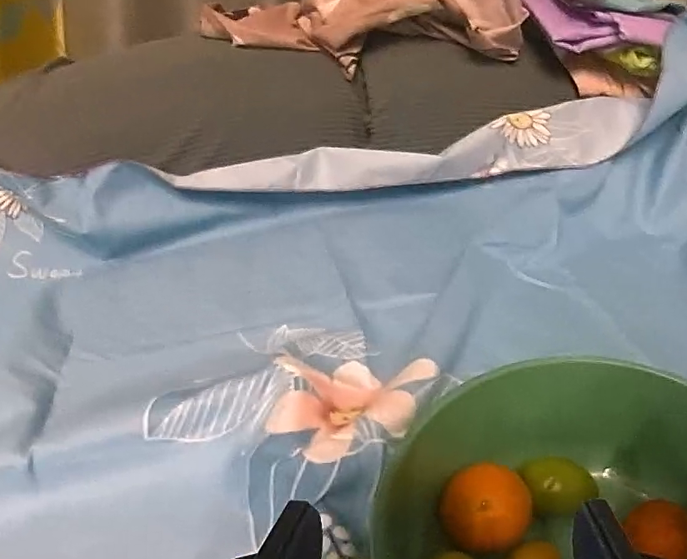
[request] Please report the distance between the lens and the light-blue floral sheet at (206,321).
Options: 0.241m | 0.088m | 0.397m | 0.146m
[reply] 0.397m
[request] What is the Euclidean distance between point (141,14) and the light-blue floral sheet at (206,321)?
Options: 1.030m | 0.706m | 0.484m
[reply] 0.706m
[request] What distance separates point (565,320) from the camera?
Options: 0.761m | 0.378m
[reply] 0.378m
